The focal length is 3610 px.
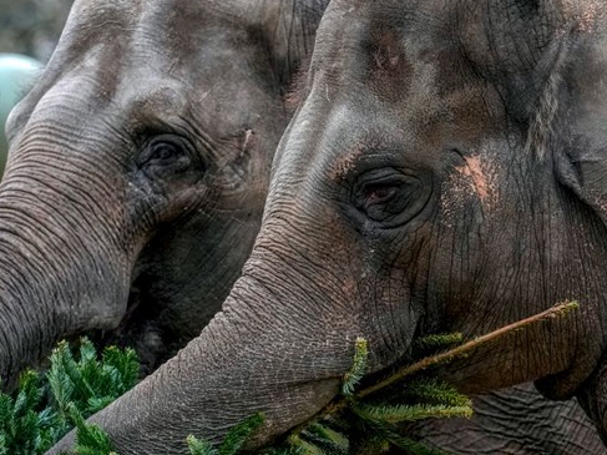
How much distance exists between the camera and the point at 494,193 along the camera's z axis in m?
8.80

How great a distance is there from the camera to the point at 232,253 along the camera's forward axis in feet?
37.0

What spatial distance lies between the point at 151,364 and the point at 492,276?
2.78 metres

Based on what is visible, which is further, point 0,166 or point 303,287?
point 0,166

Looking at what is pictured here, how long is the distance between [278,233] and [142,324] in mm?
2771

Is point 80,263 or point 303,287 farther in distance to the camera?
point 80,263

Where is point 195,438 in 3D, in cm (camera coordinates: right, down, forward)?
(-25, 48, 827)

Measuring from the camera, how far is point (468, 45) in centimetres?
890

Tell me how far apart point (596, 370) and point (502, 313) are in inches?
11.1

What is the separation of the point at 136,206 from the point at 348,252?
7.72ft

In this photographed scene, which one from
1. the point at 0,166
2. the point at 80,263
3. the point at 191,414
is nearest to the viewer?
the point at 191,414

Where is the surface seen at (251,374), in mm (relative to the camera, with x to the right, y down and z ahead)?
(-123, 345, 8460)

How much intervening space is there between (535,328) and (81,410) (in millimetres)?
1167

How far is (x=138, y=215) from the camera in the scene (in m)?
11.1

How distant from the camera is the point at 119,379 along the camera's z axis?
9.37m

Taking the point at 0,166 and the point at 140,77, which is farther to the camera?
the point at 0,166

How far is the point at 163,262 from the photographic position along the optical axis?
37.4 ft

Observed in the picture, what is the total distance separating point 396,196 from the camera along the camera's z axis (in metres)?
8.81

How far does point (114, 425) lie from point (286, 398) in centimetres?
41

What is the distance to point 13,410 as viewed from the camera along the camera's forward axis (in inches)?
348

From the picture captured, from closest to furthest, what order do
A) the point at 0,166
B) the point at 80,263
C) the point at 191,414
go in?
the point at 191,414
the point at 80,263
the point at 0,166

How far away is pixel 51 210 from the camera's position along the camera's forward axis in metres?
10.7

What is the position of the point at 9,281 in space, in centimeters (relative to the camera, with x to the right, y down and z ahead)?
(-86, 16, 1052)
